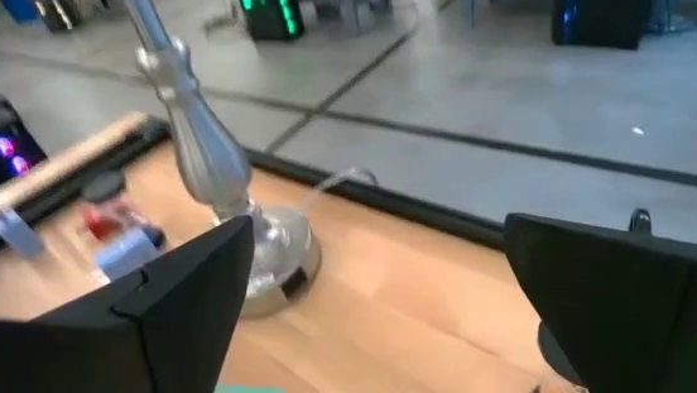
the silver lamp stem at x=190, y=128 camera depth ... 327 millimeters.
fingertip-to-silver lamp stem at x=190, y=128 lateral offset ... Left: 136 millimeters.
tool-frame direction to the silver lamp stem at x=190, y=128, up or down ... Down.
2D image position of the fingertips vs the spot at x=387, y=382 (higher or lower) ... Higher.
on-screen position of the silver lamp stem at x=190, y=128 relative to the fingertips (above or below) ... Above.
